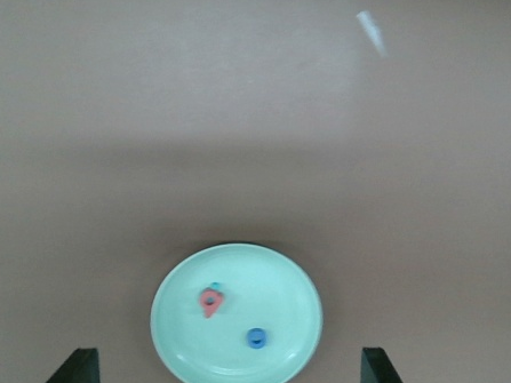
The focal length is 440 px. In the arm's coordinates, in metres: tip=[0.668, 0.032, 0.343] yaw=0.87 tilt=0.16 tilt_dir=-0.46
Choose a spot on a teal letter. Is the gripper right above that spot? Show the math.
Teal letter: pixel (215, 285)
Spot straight below the gripper: (237, 170)
Error right in the picture ≈ -0.032 m
Error up in the picture ≈ -0.137 m
Picture right, in the arm's axes = (cos(yaw), sin(yaw)) = (cos(0.87), sin(0.87)) = (0.645, 0.764)
Picture up, in the arm's axes = (-sin(yaw), cos(yaw)) = (-0.764, 0.645)
Move = error right × picture right + error up × picture up = -0.032 × (0.645, 0.764) + (-0.137) × (-0.764, 0.645) = (0.084, -0.113) m
New position = tip + move = (0.668, 0.032) + (0.084, -0.113) = (0.752, -0.081) m
Length of the move = √(0.084² + (-0.113)²) = 0.141 m
Lined up (within 0.02 m)? 0.141 ≥ 0.02, so no
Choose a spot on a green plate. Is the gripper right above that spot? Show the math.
Green plate: pixel (279, 294)
Spot straight below the gripper: (237, 170)
Error right in the picture ≈ 0.044 m
Error up in the picture ≈ -0.154 m
Picture right, in the arm's axes = (cos(yaw), sin(yaw)) = (cos(0.87), sin(0.87)) = (0.645, 0.764)
Picture up, in the arm's axes = (-sin(yaw), cos(yaw)) = (-0.764, 0.645)
Move = error right × picture right + error up × picture up = 0.044 × (0.645, 0.764) + (-0.154) × (-0.764, 0.645) = (0.146, -0.066) m
New position = tip + move = (0.668, 0.032) + (0.146, -0.066) = (0.814, -0.034) m
Length of the move = √(0.146² + (-0.066)²) = 0.160 m
Lined up (within 0.02 m)? 0.160 ≥ 0.02, so no
